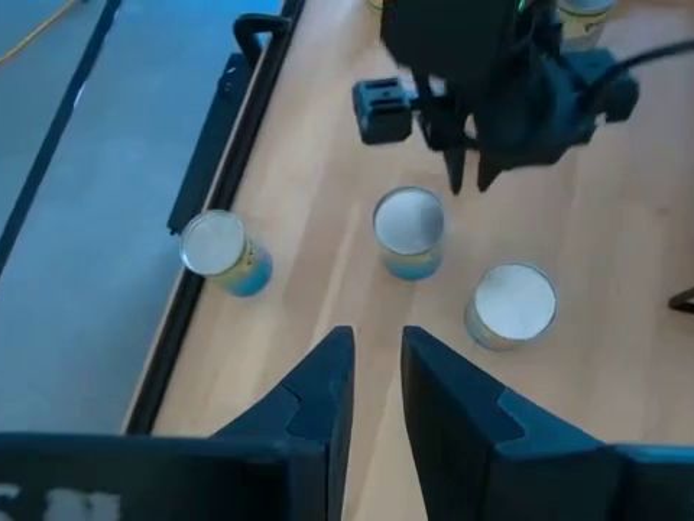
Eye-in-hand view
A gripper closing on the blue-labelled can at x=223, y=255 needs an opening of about 6.4 centimeters.
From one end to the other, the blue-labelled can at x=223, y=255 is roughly 11.0 centimeters.
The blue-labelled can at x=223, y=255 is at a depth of 45.6 centimeters.
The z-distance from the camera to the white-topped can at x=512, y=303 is 39.9 centimeters.
